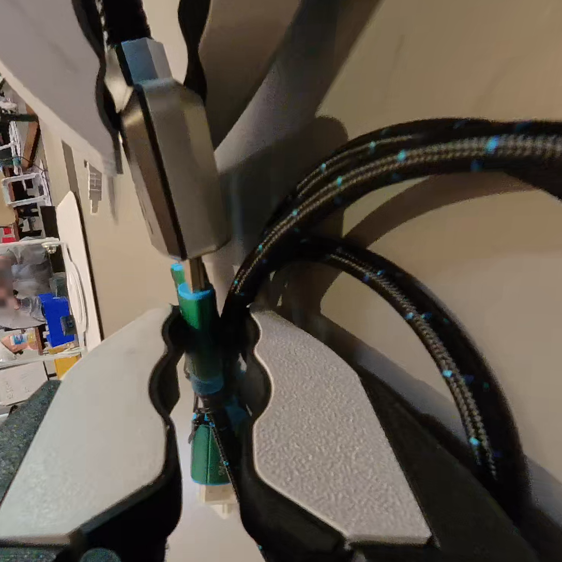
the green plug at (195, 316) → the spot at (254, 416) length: 3.2 centimetres
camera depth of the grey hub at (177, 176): 9.7 centimetres
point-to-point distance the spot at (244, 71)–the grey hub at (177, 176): 3.3 centimetres
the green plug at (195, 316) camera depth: 11.4 centimetres
